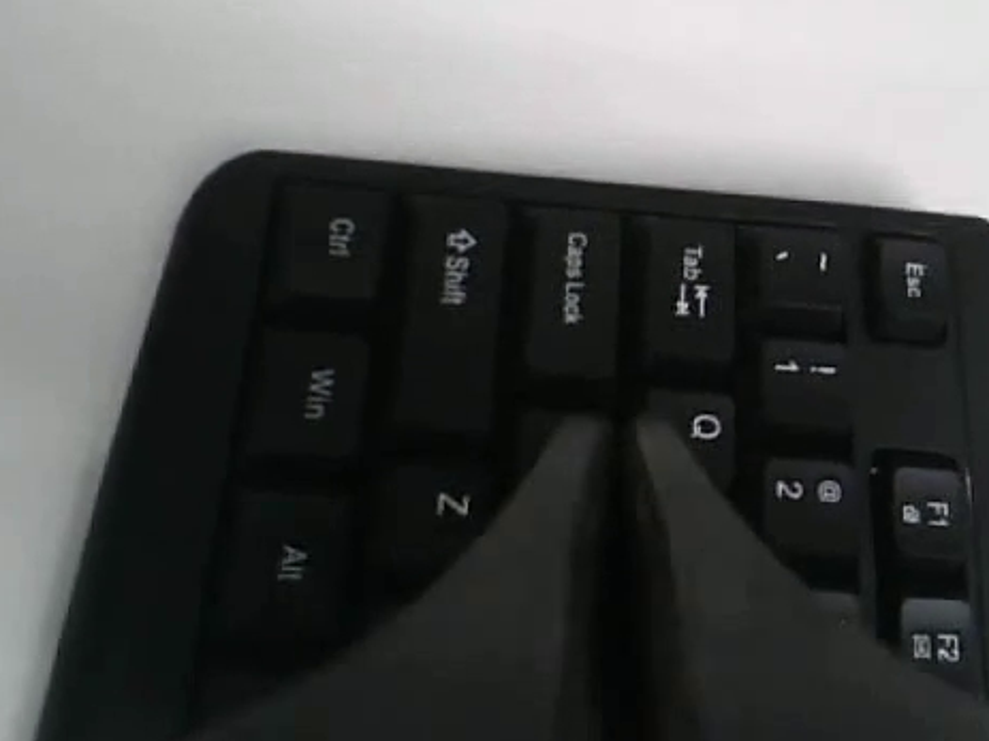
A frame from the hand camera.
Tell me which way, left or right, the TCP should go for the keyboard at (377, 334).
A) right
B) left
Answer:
B)
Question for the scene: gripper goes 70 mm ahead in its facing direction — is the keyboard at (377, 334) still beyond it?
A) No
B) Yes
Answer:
A)
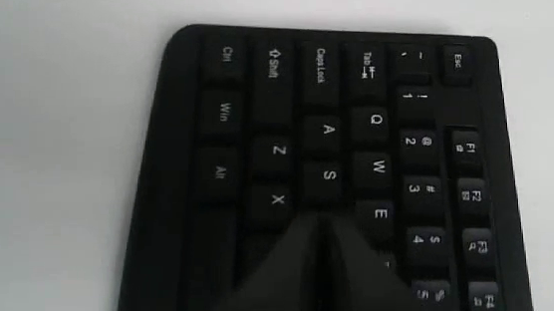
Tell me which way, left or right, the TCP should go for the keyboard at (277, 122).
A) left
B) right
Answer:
A)
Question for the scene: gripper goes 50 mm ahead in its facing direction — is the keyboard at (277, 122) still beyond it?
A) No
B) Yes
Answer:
B)
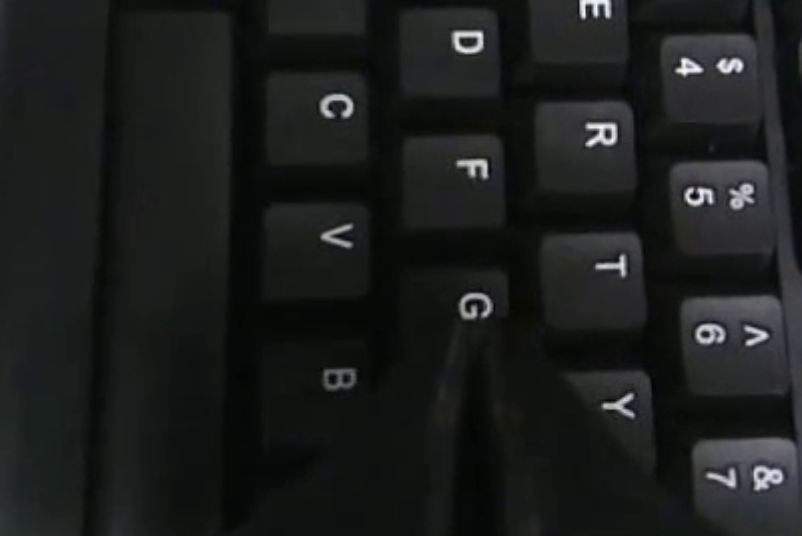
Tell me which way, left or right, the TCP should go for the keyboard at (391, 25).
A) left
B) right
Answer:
A)
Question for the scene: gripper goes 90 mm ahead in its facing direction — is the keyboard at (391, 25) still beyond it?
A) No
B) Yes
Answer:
A)
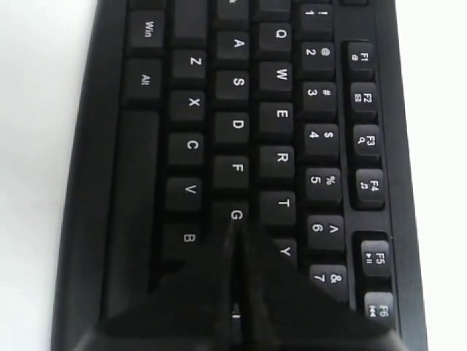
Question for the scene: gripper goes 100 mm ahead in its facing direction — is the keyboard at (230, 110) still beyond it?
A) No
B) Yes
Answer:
A)
